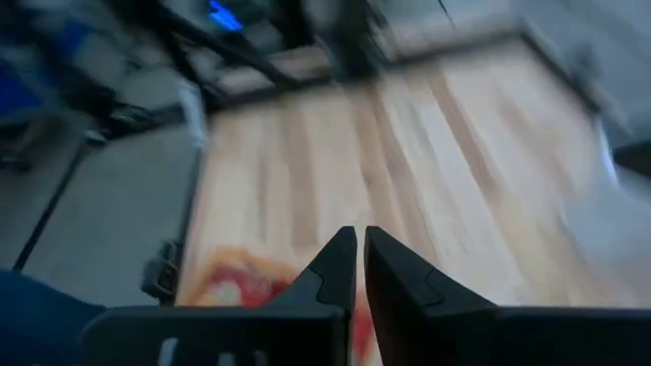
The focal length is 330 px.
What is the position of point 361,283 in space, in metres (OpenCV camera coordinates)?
(0.010, 0.029, 0.099)

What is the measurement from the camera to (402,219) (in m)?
0.496

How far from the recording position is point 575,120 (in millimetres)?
527

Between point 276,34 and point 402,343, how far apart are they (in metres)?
1.069

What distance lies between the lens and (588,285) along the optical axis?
38.5cm

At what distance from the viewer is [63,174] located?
7.364ft

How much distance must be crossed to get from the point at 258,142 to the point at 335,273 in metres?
0.632

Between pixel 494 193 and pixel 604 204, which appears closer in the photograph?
pixel 604 204

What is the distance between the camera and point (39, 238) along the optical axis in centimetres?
190.4

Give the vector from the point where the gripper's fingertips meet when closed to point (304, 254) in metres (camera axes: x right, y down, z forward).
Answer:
(-0.048, 0.085, 0.389)

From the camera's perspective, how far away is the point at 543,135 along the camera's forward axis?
0.524 metres

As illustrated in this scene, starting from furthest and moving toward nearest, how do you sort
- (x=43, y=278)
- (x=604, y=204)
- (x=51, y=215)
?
(x=51, y=215), (x=43, y=278), (x=604, y=204)

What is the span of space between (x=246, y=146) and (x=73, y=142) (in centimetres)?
251.0

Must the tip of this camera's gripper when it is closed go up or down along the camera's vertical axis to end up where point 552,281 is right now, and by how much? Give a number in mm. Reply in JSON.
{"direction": "down", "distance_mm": 96}

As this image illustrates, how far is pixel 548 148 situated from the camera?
506 mm

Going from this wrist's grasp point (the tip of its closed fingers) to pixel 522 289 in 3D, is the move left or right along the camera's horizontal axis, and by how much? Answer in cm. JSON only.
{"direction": "right", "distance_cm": 22.4}

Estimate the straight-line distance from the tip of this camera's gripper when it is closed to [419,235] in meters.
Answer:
0.386

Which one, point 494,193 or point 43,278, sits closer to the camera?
point 494,193

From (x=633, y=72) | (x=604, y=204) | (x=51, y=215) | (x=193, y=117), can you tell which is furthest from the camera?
(x=51, y=215)

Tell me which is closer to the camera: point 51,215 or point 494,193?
point 494,193

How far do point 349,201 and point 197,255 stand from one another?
265mm

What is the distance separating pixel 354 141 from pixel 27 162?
2.937 meters

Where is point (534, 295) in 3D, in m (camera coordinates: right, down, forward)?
(0.245, 0.131, 0.392)

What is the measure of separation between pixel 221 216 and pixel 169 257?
11.2 cm

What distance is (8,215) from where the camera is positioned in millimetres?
2116

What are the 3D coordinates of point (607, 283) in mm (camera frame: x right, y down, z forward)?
(324, 113, 382)

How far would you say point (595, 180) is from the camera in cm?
39.7
